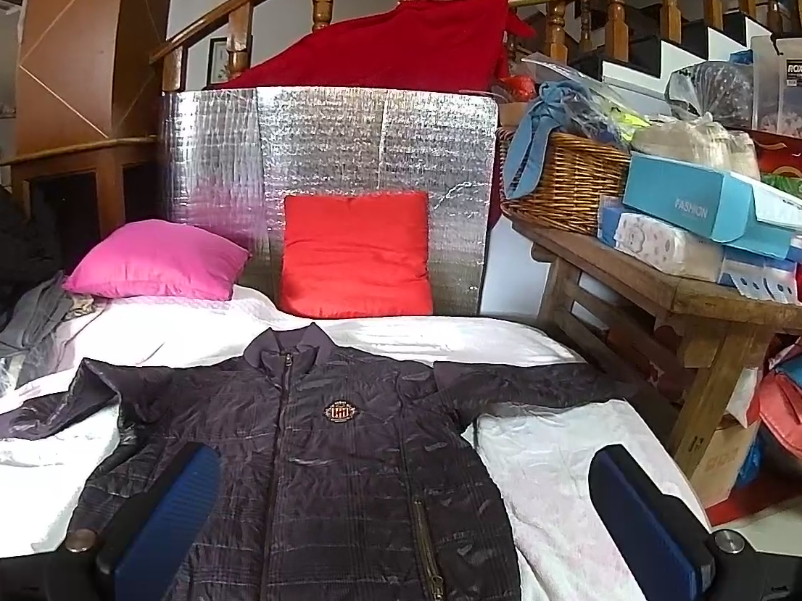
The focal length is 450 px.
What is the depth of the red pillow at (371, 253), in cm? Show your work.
Real size ≈ 39.0 cm
Edges: (283, 257), (427, 252)
Size in the image = sqrt((427 - 283)^2 + (257 - 252)^2) = 144 px
Depth = focal length * real size / size in the image = 450 * 39.0 / 144 = 121.9 cm
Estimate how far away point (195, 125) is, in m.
1.15
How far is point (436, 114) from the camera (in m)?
1.19
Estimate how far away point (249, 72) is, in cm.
113.0
